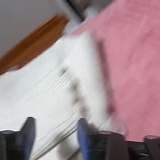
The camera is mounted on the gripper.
Input: how far away is pixel (108,100) from the camera in this shot
Reply in plain English.
Output: The depth is 198 millimetres.
Input: how far away is pixel (132,62) from the camera in this shot
Reply in plain English.
Output: The depth is 211 millimetres.
Input: how far away is the garment @ (40,91) from the camera in this shot
Reply in plain English.
Output: The depth is 262 millimetres.
Input: how far away is pixel (92,31) from the camera in this shot
Reply in plain English.
Output: The depth is 296 millimetres.
Input: how far away is pixel (10,58) from the camera in this shot
Reply in plain English.
Output: The depth is 1742 millimetres.
Input: how far away is pixel (35,45) from the camera in this shot
Reply in plain English.
Output: The depth is 1677 millimetres.
